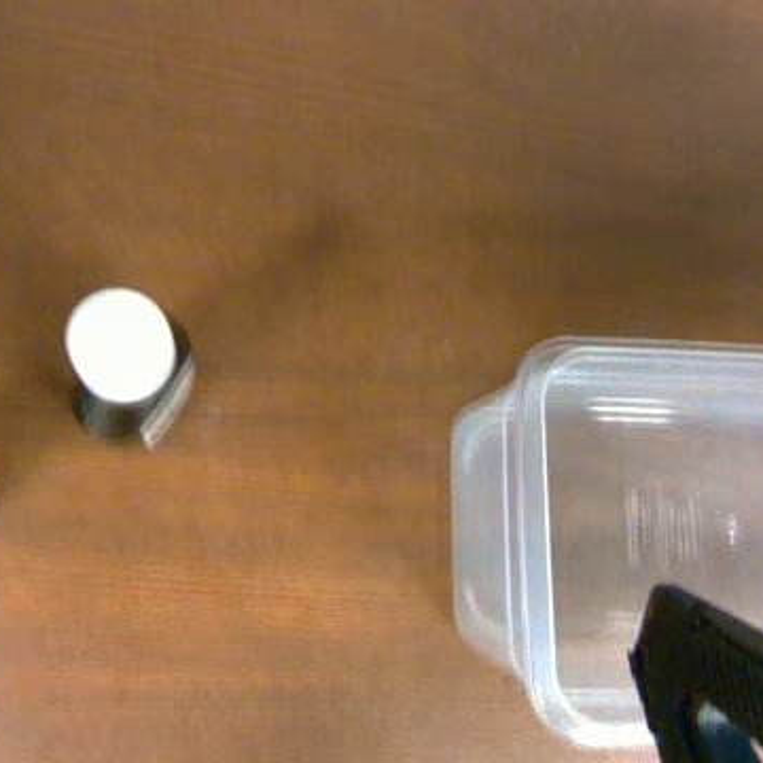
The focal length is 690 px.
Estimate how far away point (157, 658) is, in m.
0.29
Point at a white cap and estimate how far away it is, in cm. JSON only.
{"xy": [119, 331], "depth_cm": 20.3}
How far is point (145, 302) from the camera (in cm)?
20.5
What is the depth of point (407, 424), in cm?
32.9
